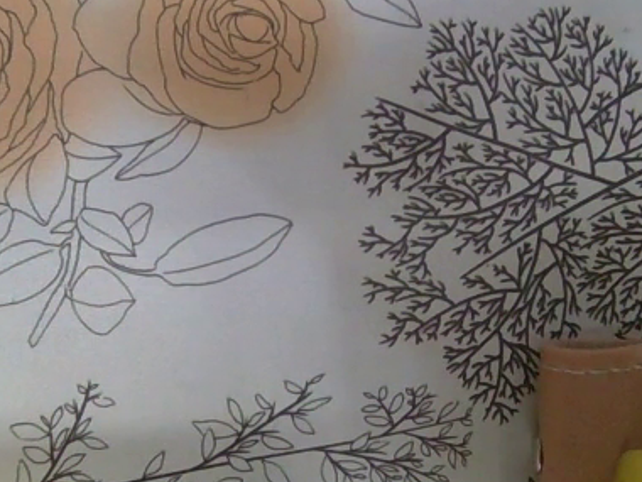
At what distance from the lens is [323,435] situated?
0.097 m

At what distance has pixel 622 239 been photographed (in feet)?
0.334

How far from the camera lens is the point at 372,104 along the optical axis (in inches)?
3.81

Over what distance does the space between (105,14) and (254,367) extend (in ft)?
0.181

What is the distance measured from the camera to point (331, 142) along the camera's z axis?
3.78 inches

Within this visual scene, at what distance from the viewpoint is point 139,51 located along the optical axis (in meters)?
0.093

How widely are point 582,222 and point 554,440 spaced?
3.2 centimetres

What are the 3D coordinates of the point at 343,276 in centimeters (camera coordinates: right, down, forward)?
(0.3, 0.5, 9.7)

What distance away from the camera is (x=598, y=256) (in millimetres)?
101

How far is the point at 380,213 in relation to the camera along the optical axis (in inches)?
3.83

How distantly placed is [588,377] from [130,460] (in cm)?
6.7

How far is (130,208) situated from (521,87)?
0.060 meters

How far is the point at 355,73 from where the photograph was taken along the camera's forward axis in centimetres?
9.6

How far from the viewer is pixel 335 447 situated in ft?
0.320

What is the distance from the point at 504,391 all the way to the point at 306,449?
31 millimetres

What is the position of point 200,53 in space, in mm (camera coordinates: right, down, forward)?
(-17, -27, 94)

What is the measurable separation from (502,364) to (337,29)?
0.180 feet

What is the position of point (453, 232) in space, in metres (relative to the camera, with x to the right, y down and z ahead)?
(0.019, -0.001, 0.099)
